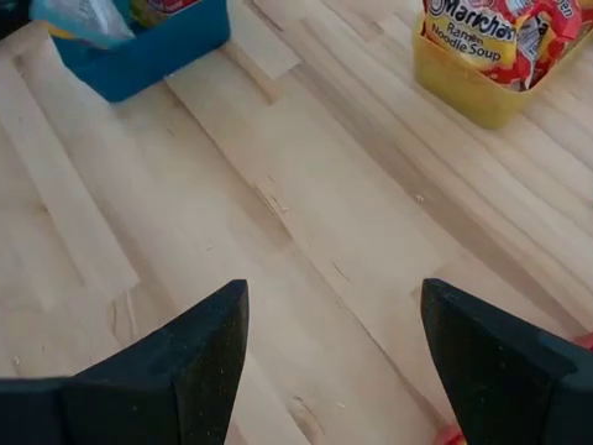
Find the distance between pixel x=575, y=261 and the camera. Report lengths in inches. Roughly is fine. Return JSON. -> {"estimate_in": 13}
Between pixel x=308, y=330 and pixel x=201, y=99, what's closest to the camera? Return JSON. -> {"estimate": "pixel x=308, y=330"}
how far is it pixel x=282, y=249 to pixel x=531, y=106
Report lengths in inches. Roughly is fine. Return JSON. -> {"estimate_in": 11}
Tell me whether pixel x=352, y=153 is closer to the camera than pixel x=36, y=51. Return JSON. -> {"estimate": true}
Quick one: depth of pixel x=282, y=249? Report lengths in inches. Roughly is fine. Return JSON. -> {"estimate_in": 15}
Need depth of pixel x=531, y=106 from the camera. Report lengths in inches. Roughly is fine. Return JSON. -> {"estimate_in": 16}
